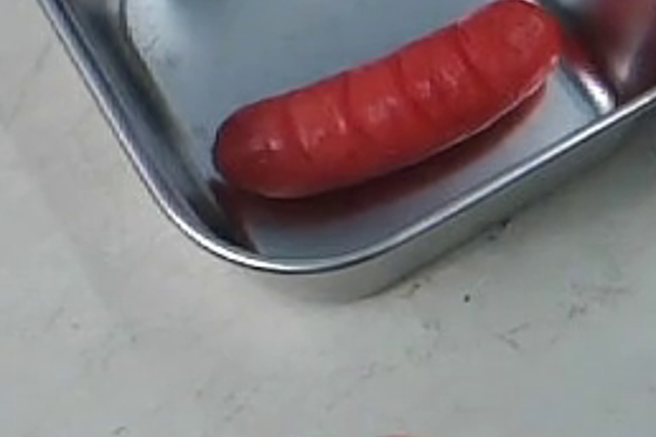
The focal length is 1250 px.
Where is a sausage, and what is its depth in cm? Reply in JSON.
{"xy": [344, 130], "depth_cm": 31.2}
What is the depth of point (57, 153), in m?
0.34
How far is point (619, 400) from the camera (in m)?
0.31
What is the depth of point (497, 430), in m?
0.31
